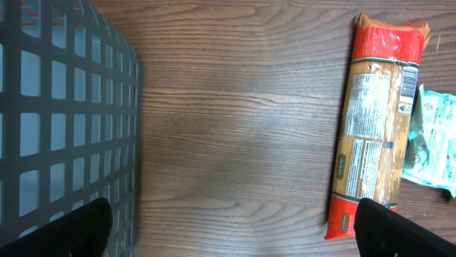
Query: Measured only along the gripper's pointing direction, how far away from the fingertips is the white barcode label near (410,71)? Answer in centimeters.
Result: ~22.0 cm
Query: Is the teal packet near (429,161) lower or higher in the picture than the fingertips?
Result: higher
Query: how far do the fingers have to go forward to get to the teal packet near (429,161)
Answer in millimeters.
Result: ~174 mm
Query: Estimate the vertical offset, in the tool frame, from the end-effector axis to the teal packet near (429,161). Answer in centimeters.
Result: down: 9.3 cm
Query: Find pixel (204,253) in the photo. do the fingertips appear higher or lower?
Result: higher
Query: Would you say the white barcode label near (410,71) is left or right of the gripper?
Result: right
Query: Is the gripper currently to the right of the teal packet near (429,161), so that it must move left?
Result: no
